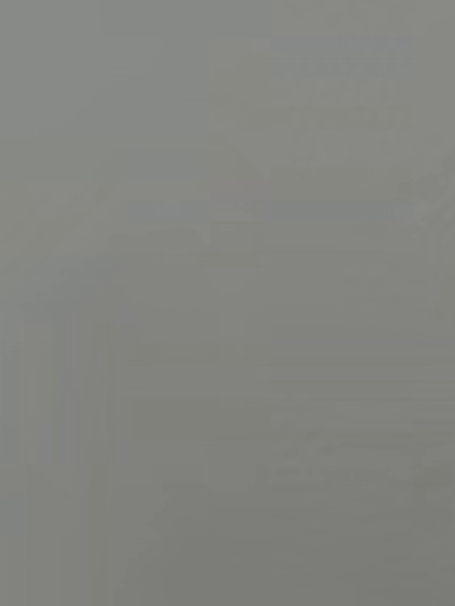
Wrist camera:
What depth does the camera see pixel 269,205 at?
Pixel 269,205 sits about 22.2 centimetres away.
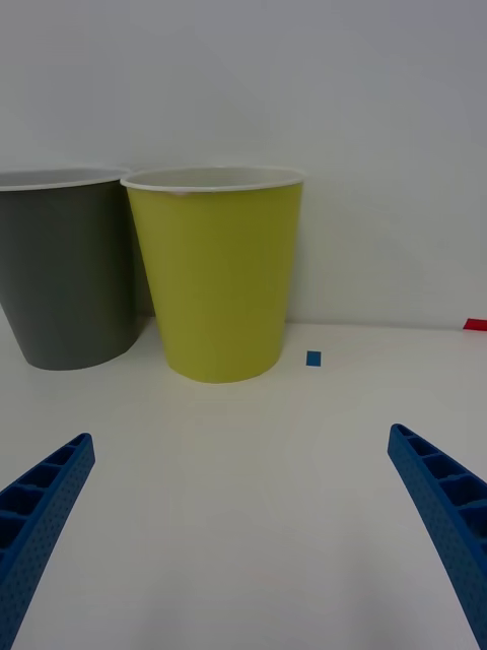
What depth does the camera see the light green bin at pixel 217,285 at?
The light green bin at pixel 217,285 sits about 41.8 centimetres away.
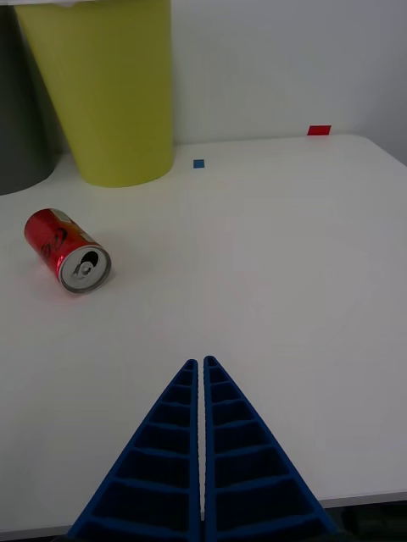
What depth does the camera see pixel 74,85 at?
Pixel 74,85 sits about 41.7 centimetres away.
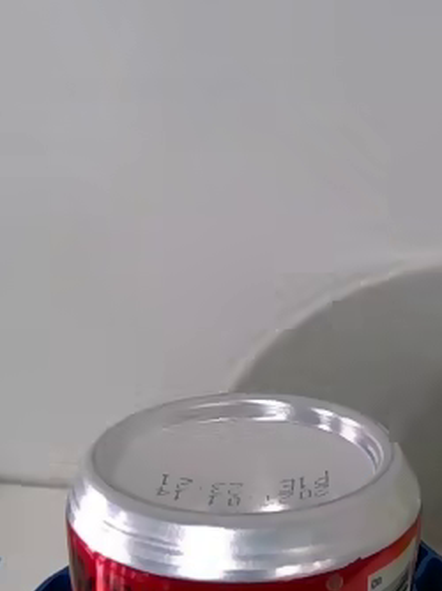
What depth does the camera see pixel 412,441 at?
Pixel 412,441 sits about 41.6 centimetres away.
